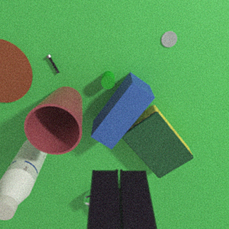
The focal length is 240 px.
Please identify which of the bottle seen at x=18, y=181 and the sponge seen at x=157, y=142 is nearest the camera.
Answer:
the bottle
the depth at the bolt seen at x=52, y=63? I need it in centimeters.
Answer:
35.3 centimeters
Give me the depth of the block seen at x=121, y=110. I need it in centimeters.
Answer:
33.4 centimeters
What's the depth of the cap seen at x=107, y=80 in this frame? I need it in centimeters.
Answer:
34.2 centimeters
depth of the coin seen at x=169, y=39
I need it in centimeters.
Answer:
34.3 centimeters
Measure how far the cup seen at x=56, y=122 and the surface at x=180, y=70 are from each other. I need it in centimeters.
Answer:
20.6 centimeters
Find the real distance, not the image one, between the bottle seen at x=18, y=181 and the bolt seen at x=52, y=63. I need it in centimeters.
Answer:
17.5 centimeters
